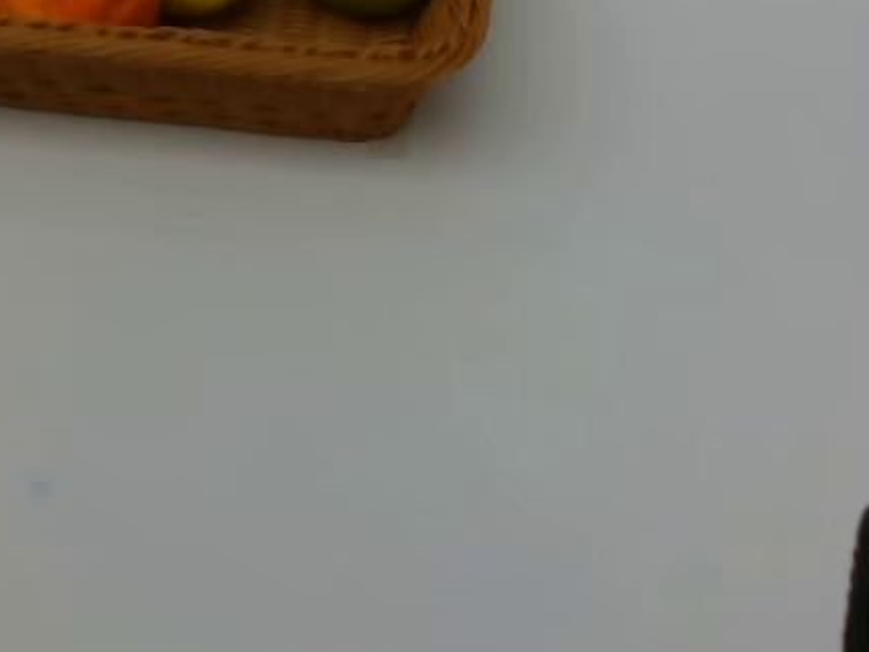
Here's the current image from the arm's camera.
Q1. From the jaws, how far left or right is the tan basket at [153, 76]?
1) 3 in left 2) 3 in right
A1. 1

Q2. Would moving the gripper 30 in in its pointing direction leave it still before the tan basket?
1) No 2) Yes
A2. 1

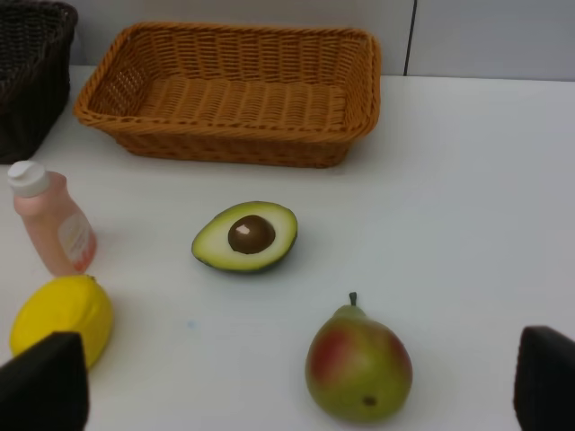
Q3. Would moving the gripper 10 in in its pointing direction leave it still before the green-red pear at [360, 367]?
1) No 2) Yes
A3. 1

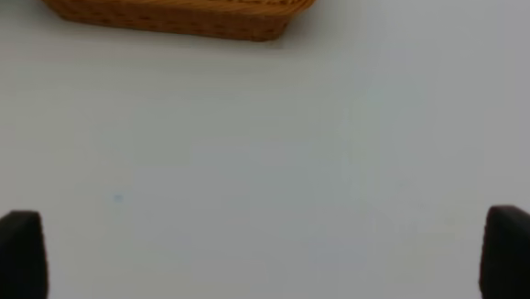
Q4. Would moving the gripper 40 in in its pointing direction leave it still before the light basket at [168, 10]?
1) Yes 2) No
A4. 2

